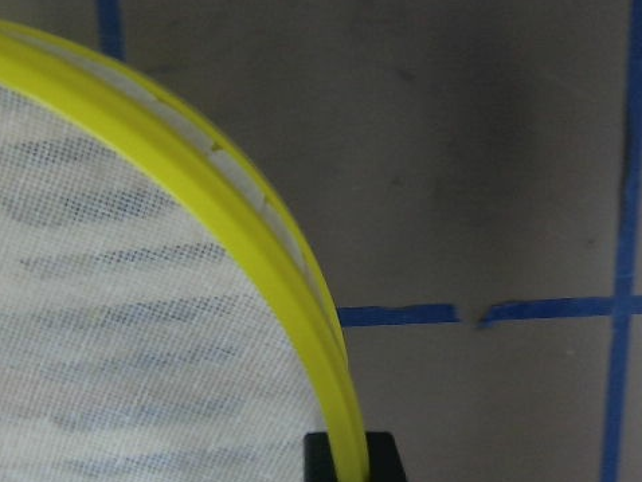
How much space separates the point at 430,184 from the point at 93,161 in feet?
0.59

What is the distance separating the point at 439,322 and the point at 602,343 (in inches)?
3.21

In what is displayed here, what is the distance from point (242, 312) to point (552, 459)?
24.2cm

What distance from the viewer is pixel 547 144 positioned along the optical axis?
28.3 cm

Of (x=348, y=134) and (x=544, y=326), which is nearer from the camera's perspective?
(x=348, y=134)

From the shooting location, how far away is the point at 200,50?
0.27 metres

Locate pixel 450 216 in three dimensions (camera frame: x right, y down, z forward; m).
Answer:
(0.060, -0.011, 0.289)

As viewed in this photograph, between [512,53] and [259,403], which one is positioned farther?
[512,53]

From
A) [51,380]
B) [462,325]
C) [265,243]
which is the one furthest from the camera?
[462,325]

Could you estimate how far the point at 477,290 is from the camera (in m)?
0.30

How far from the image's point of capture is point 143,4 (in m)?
0.26

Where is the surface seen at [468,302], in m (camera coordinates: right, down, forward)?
(0.070, 0.030, 0.299)

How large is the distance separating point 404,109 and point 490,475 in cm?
19.2

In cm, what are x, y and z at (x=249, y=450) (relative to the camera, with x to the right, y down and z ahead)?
(-1.8, 5.3, 15.6)

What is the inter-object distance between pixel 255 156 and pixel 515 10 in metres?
0.13

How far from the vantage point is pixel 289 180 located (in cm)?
28.2

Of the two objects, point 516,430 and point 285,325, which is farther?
point 516,430

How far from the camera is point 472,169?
0.28 meters

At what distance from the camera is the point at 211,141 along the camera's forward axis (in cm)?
12.1

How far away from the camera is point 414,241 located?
291 mm

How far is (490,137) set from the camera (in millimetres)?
281

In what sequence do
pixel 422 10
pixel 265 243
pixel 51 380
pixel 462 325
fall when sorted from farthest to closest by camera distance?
1. pixel 462 325
2. pixel 422 10
3. pixel 51 380
4. pixel 265 243

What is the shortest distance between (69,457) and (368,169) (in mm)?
175
